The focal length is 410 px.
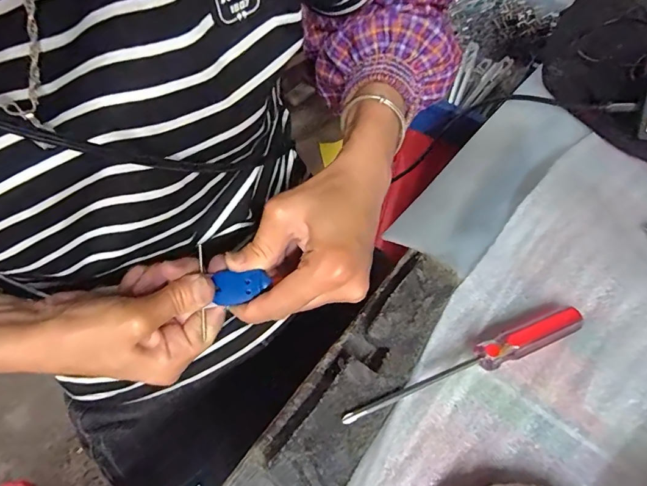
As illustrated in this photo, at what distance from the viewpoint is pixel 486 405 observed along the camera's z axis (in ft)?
0.858

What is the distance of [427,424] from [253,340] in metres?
0.168

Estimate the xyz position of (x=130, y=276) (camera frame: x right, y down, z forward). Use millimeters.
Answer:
(-126, 22, 273)

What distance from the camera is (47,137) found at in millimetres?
174

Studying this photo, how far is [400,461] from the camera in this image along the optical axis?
244 mm

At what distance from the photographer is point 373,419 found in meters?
0.242

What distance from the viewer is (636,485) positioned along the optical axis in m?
0.232

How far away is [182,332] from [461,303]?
19.4 cm

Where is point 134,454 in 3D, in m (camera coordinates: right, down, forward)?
(-0.170, 0.190, 0.376)

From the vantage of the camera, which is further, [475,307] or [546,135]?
[546,135]

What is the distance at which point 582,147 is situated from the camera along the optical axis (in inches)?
15.26

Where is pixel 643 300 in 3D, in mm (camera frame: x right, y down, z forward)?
(221, 40, 282)

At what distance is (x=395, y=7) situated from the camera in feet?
0.987

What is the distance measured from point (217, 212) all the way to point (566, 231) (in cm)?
26.9

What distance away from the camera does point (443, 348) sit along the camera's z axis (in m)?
0.283

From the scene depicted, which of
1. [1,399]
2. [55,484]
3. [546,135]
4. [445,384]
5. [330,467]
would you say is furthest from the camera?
[1,399]

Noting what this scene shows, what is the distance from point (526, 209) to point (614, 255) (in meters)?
0.070

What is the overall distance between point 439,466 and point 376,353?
0.248 feet

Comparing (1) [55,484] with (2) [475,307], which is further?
(1) [55,484]

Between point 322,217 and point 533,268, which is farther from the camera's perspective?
point 533,268

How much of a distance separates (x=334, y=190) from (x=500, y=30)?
67.0cm

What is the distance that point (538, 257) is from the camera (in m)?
0.318

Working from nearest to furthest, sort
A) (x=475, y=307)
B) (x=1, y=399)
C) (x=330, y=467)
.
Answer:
1. (x=330, y=467)
2. (x=475, y=307)
3. (x=1, y=399)
